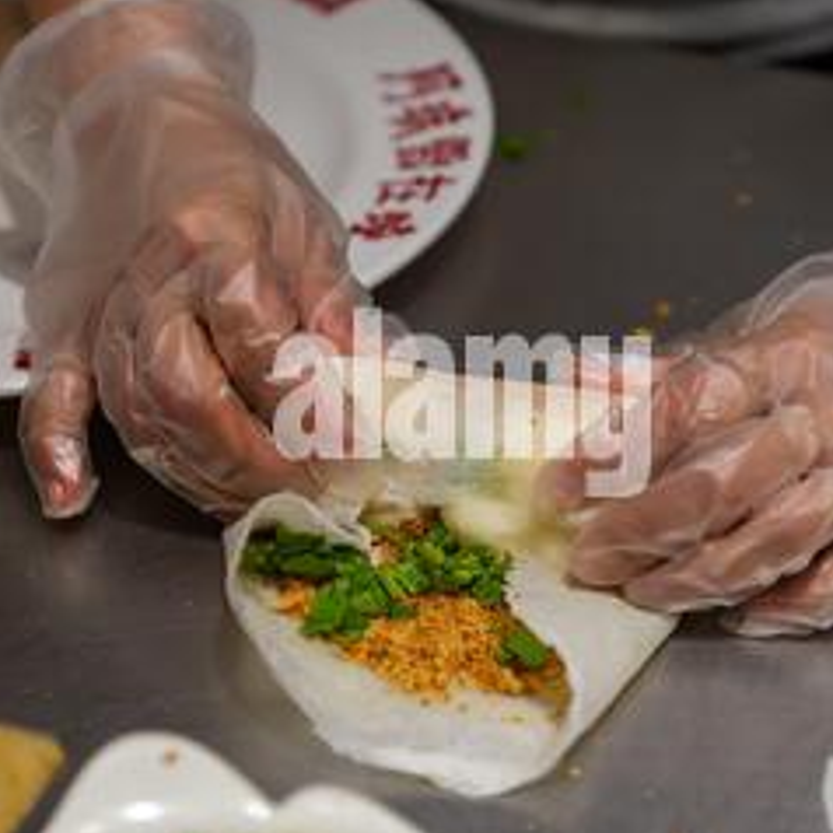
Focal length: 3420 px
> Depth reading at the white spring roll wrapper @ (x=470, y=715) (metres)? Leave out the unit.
1.110
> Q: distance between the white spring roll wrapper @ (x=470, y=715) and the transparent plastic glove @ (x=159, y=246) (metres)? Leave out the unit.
0.210
